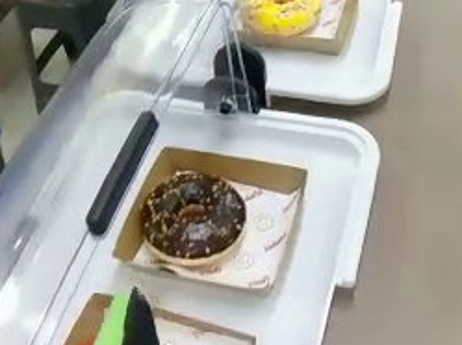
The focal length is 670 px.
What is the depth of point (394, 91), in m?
0.720
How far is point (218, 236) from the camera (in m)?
0.549
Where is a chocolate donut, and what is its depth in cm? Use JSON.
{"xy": [193, 216], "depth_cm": 57.5}
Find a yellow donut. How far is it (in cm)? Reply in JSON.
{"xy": [284, 2], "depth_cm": 79.5}
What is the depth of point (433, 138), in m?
0.668
